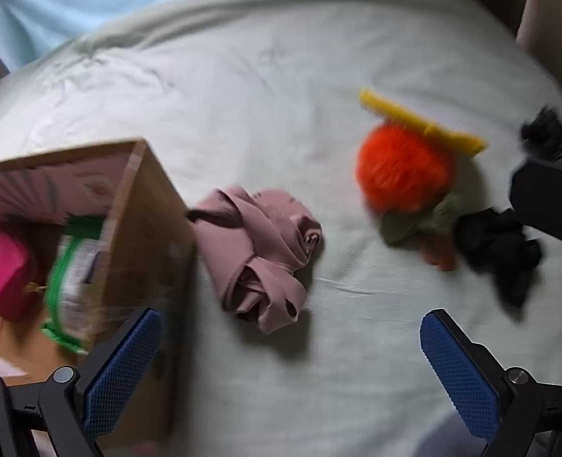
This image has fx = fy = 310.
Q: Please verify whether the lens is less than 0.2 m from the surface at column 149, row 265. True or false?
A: True
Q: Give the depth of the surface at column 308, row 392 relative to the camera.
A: The camera is 0.17 m from the surface at column 308, row 392.
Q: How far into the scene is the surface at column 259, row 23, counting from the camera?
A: Estimated at 0.40 m.
